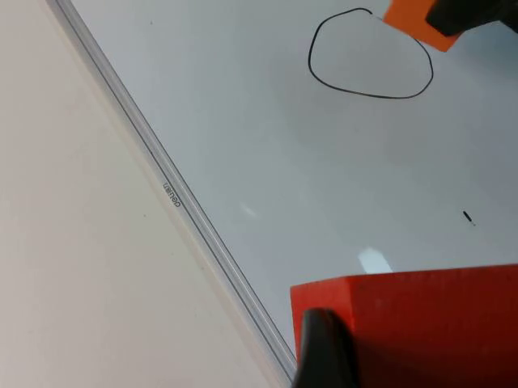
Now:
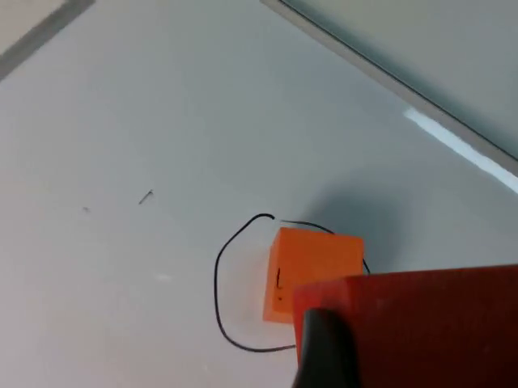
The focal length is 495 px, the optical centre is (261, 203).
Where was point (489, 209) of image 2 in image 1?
out of view
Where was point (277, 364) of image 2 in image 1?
[337, 105]
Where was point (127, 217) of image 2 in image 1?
out of view
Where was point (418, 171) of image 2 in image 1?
[492, 30]
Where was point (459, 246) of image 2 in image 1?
[505, 86]
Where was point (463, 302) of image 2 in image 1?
moved
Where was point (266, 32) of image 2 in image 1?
out of view
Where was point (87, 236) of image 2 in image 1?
out of view
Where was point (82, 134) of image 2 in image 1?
out of view
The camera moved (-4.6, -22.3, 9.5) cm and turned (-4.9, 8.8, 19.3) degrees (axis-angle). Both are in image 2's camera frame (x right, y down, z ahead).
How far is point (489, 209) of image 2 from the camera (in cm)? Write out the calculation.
Match in image 1: out of view, so can't triangulate
Depth by eye ≈ 36.5 cm
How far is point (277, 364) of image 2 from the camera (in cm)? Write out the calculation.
Match in image 1: (337, 105)
Lens distortion: small
Without the rotation = (337, 105) rotated by (4.9, -8.8, -19.3) degrees = (218, 54)
Parallax in y = 54 - 364 = -310 px
Pixels from centre = 54 - 203 = -149 px
Depth = (focal length * move down - pixels from centre * move ahead) / parallax = (495 * (-22.3) - (-149) * 9.5) / (-310) = (-11038.5 - (-1415.5)) / (-310) = -9623 / (-310) = 31.0 cm
